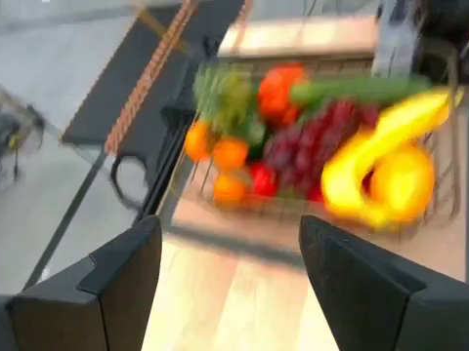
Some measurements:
1. Toward the cucumber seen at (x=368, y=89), does the basket seen at (x=279, y=209) need to move up or down in the image?
up
2. Given that the basket seen at (x=279, y=209) won't move, must the cucumber go left or right to reach it?
left
